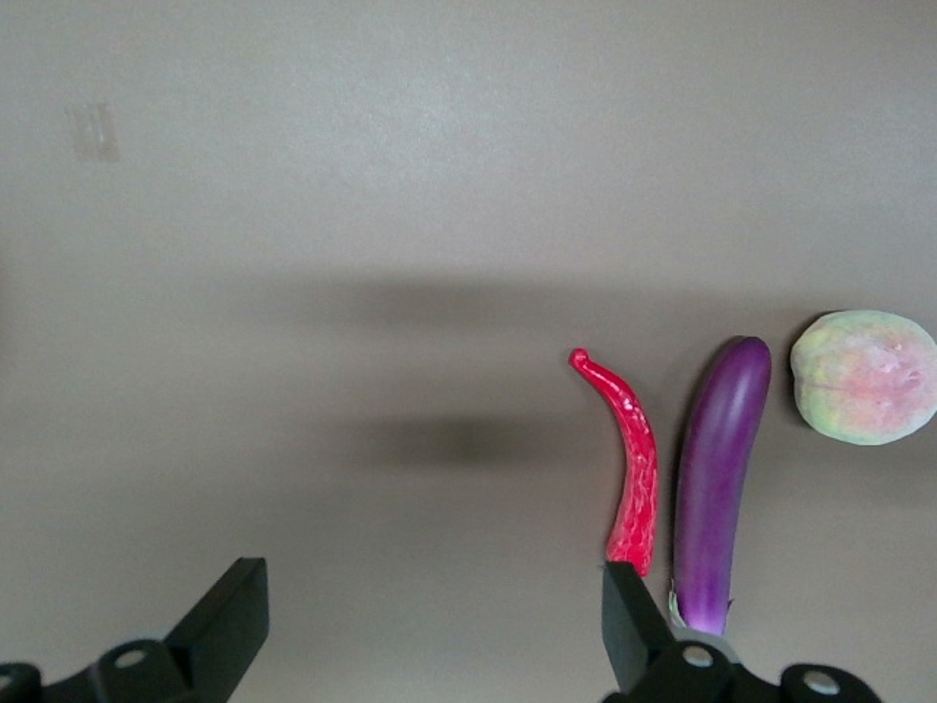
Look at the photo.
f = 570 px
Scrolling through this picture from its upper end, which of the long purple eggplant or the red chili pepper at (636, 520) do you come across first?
The long purple eggplant

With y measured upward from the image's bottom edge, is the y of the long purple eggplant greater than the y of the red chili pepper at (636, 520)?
Yes

